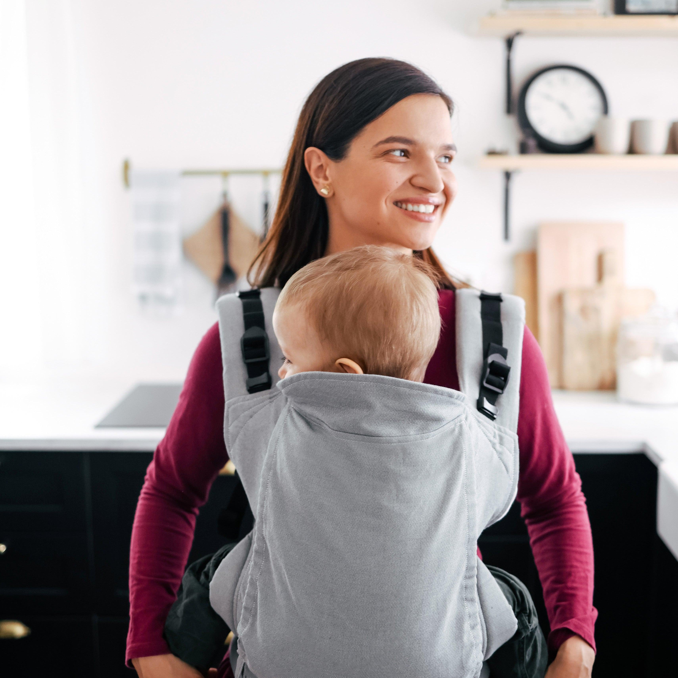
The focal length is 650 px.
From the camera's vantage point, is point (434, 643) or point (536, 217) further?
point (536, 217)

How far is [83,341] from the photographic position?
7.11 feet

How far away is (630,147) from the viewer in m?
2.00

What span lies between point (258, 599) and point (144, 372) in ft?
5.19

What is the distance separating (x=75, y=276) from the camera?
2117 mm

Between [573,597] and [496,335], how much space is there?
38 cm

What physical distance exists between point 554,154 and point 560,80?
0.78 feet

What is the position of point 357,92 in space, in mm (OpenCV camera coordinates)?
(27, -357, 947)

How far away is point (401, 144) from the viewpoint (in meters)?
0.94

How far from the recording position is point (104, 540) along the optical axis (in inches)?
65.3

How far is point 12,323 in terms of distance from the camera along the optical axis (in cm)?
212

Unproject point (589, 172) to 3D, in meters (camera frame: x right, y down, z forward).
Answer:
(0.80, -0.53, 2.10)

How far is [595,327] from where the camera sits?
2.07m

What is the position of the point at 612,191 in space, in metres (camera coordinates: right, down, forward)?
(0.88, -0.48, 2.11)

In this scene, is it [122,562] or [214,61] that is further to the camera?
[214,61]

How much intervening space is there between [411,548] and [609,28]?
1.78 metres

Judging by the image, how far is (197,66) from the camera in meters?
2.06

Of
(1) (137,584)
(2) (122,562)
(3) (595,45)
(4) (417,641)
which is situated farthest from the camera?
(3) (595,45)

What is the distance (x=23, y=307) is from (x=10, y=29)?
841 mm

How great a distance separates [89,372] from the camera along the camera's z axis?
221 cm

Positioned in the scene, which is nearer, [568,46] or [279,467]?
[279,467]

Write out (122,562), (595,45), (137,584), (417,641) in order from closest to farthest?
(417,641), (137,584), (122,562), (595,45)

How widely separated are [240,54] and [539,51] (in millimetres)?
936
